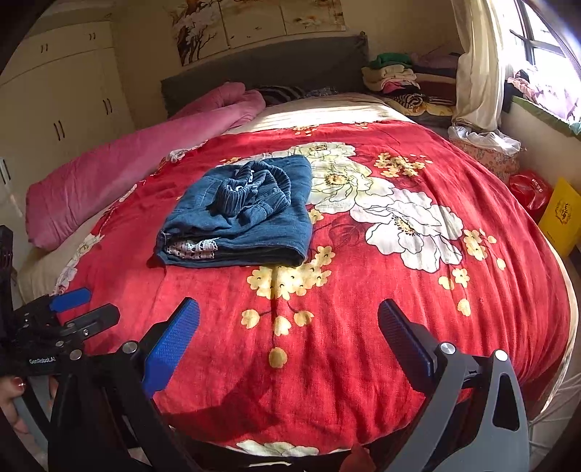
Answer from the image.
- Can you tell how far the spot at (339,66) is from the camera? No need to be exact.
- Approximately 61 inches.
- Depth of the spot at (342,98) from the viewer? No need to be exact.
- It's roughly 49 inches from the lens.
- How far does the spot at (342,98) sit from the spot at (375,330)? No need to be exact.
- Roughly 60 inches.
